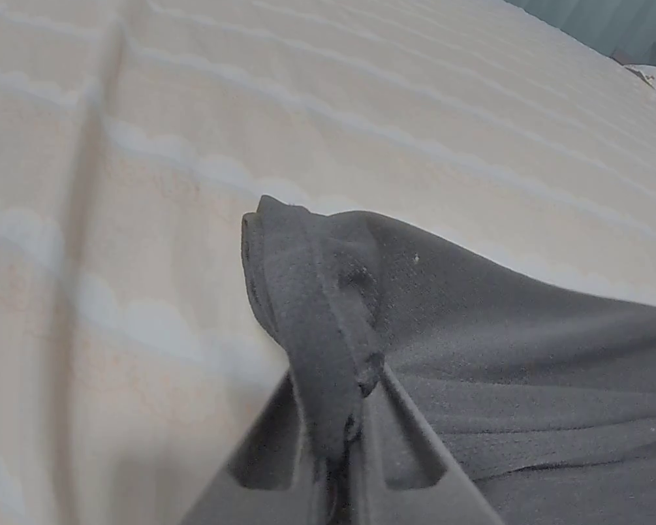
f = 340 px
- the surface at (589, 14) range from camera: 99 cm
- the surface at (475, 42) distance from viewpoint: 38 cm
- larger camera distance the surface at (177, 104) or the surface at (209, 259): The surface at (177, 104)
- depth of the surface at (513, 341): 13 cm
- the surface at (376, 175)/the surface at (172, 323) farther from lens: The surface at (376, 175)
- the surface at (475, 42) to the surface at (376, 175) dist: 37 cm
